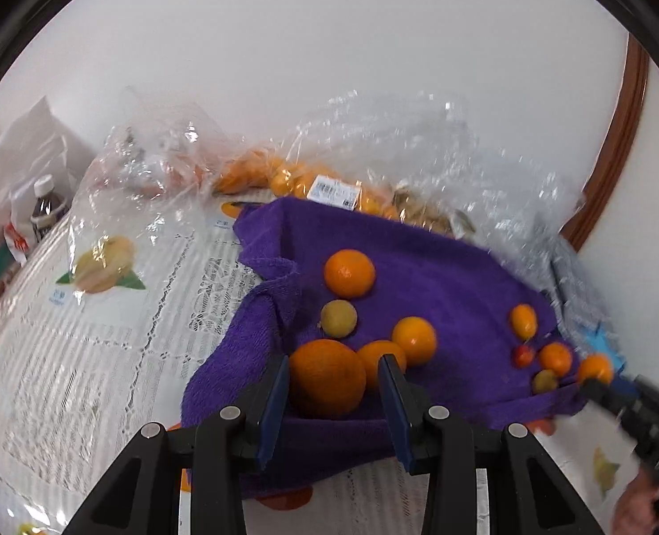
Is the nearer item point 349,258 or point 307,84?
point 349,258

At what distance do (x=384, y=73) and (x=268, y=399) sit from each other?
42.9cm

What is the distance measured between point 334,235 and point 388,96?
20.6cm

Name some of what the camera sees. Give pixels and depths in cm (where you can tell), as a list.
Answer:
- bottle [45,210]
- large orange [327,375]: 11.8 cm
- purple towel [432,272]: 28.6 cm
- lace cloth [94,347]

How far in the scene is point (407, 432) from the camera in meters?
0.07

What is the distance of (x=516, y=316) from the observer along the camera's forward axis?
0.802 feet

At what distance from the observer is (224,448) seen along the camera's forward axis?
5.7 centimetres

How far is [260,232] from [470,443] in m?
0.19

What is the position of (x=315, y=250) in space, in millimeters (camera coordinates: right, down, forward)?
(-12, -15, 244)

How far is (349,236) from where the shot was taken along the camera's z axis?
0.27 m

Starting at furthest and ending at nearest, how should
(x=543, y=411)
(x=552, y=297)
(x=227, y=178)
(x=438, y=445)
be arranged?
1. (x=552, y=297)
2. (x=227, y=178)
3. (x=543, y=411)
4. (x=438, y=445)

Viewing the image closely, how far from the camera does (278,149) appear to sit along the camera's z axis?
324mm

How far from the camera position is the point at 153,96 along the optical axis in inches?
11.60

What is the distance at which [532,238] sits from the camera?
0.32m

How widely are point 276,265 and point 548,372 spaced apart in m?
0.26

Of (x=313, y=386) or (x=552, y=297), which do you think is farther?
(x=552, y=297)

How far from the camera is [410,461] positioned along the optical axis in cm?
6.1

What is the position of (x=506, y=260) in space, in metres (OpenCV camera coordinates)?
(0.231, -0.014, 0.303)
